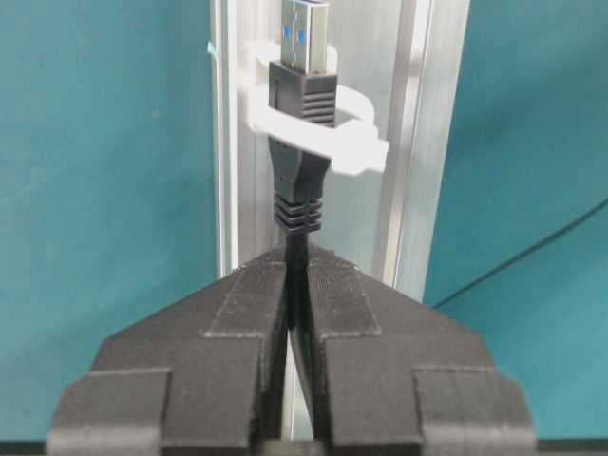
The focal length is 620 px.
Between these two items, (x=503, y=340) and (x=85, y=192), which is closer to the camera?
(x=85, y=192)

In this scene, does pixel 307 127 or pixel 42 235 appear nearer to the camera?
pixel 307 127

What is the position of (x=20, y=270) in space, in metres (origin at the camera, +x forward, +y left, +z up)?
(0.184, 0.084, -0.010)

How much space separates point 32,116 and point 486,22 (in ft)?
0.429

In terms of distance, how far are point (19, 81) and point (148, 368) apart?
113mm

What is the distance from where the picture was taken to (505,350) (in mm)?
255

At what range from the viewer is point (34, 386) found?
0.205 meters

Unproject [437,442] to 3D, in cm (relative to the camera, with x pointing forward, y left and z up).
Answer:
(6.8, -1.5, -2.3)

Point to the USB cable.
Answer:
(302,203)

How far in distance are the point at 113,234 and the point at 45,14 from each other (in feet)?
0.210

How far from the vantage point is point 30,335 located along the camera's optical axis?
0.196m

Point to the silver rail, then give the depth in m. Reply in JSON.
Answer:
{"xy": [427, 142], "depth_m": 0.168}

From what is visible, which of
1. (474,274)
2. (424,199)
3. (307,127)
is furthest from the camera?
(474,274)

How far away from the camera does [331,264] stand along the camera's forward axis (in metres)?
0.133

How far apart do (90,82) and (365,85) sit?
7.3 centimetres

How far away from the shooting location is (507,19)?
183mm

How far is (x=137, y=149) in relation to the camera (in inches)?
6.90

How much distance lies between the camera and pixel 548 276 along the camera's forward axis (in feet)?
0.788

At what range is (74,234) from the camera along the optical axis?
183 millimetres

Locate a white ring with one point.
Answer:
(313, 128)
